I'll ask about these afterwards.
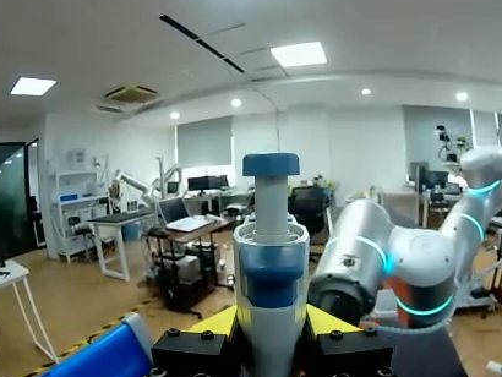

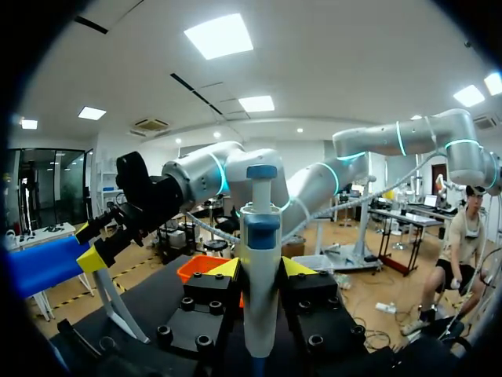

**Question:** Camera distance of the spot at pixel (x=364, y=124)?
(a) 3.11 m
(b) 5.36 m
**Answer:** a

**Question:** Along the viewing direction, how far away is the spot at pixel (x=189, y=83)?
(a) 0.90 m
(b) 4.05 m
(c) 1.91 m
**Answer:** c

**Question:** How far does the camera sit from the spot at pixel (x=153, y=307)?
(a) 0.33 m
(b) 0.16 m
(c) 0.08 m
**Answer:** a

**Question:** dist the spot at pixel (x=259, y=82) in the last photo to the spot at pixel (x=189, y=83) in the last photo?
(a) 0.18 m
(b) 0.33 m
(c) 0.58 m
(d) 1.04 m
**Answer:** d

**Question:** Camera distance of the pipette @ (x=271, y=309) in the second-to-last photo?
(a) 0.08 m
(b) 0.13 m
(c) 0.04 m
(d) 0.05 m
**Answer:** a

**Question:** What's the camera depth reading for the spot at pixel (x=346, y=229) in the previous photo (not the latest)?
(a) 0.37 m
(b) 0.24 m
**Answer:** a

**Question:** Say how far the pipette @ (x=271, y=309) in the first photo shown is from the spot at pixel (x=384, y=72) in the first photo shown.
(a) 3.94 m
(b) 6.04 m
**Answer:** a

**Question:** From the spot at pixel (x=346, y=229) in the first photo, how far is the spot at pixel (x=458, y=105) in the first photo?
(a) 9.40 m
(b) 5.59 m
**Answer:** b

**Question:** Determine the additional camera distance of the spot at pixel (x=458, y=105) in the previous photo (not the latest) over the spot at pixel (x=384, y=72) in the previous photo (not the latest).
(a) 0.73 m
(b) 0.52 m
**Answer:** a

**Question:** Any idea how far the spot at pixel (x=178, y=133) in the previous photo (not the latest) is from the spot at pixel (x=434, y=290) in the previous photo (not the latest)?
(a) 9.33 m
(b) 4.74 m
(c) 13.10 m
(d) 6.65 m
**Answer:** d

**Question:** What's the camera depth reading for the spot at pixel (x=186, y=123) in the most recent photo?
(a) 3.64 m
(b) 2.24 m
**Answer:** a

